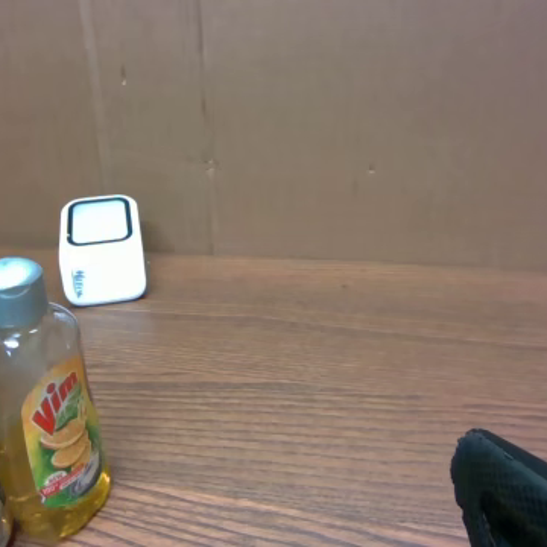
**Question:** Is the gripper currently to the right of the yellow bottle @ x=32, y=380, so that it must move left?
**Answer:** yes

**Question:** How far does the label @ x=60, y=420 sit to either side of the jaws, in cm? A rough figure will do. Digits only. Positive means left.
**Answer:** 8

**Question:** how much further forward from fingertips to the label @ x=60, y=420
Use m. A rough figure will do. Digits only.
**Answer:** 0.13

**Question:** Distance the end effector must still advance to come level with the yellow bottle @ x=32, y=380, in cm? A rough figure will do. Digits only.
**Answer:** 13

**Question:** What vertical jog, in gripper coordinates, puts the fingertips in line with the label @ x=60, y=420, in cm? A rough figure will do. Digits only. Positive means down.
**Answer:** 11

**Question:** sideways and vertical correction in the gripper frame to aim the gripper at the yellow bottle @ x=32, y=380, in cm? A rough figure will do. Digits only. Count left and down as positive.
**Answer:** (9, 8)

